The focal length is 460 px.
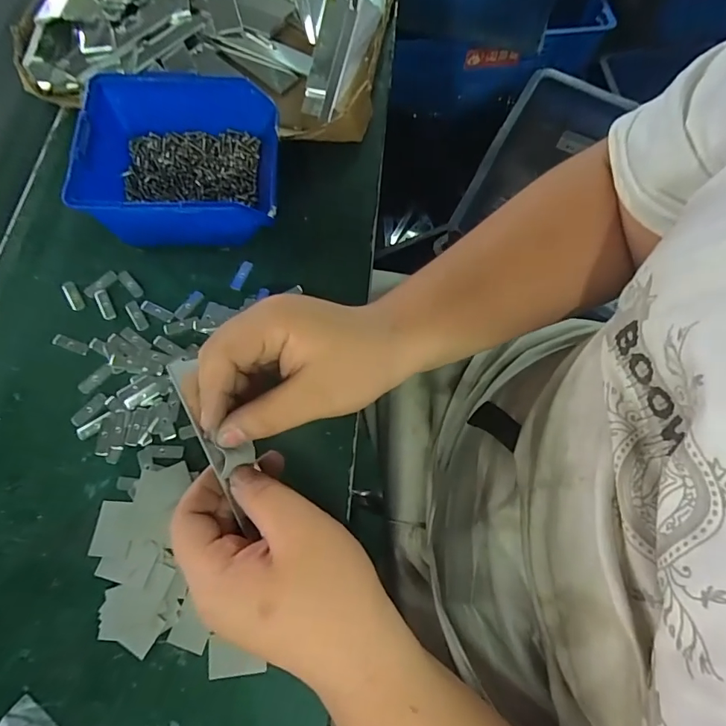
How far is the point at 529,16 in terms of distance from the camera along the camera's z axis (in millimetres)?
1051

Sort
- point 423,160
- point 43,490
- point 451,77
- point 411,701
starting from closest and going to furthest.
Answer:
point 411,701, point 43,490, point 451,77, point 423,160

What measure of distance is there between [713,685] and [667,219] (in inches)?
8.93

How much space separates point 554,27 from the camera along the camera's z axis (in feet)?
3.667

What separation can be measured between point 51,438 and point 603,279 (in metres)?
0.384

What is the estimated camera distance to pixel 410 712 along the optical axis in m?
0.202

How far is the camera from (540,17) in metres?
1.055

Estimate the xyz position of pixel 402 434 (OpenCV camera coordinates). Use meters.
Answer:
(0.040, 0.072, 0.463)

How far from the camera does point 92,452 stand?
0.295 meters

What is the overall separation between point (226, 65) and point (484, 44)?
0.953 metres

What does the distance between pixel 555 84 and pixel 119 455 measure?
3.577 feet

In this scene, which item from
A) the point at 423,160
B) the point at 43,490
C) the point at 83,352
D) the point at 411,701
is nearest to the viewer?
the point at 411,701

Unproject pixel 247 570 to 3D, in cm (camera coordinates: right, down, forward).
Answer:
(-5.2, 9.4, 20.8)

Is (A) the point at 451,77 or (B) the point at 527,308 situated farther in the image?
(A) the point at 451,77

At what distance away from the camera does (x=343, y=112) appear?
37.5 centimetres

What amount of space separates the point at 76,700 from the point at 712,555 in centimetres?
31.4

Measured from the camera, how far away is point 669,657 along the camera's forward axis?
170mm

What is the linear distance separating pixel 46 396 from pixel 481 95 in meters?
1.406

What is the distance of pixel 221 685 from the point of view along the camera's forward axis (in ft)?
0.835

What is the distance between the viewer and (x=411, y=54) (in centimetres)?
116.9

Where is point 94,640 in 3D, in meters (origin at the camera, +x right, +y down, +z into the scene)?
(-0.151, 0.156, 0.257)

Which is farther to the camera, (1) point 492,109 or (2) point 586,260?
(1) point 492,109

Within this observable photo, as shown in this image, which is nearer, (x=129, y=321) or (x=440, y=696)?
(x=440, y=696)
